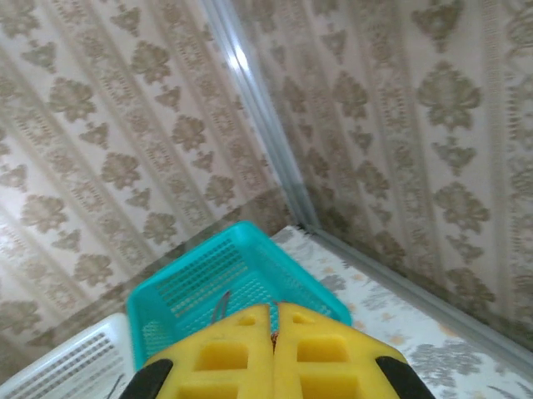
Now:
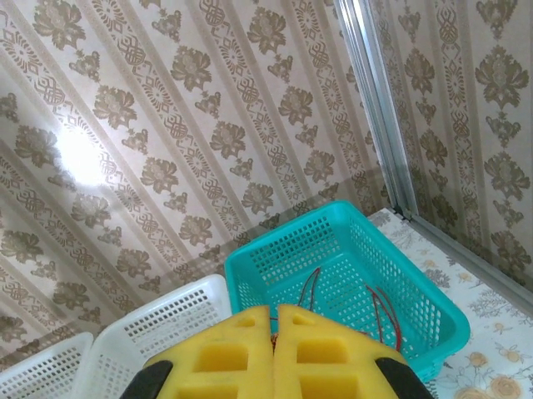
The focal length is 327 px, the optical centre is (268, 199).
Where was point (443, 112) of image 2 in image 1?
[318, 130]
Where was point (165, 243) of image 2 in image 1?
[57, 289]
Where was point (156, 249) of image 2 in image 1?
[47, 297]
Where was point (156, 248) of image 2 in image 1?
[46, 296]
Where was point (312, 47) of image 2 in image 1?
[198, 78]
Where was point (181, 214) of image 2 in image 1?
[73, 253]
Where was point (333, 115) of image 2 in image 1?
[227, 141]
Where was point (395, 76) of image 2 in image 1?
[276, 102]
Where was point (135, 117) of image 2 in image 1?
[8, 152]
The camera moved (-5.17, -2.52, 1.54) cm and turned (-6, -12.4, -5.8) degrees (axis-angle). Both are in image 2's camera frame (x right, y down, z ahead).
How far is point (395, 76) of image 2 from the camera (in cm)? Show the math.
In image 1: (276, 102)
Lens distortion: small
Corrected for the turn = (276, 102) rotated by (6, 12.4, 5.8) degrees = (362, 65)
Shift in x = 362 - 395 = -33 px
Pixels from centre = 362 - 268 = 94 px
Depth = (focal length × move right - pixels from centre × move ahead) / shift = (327 × (-5.17) - 94 × 1.54) / (-33) = (-1690.59 - 144.76) / (-33) = -1835.35 / (-33) = 55.6 cm
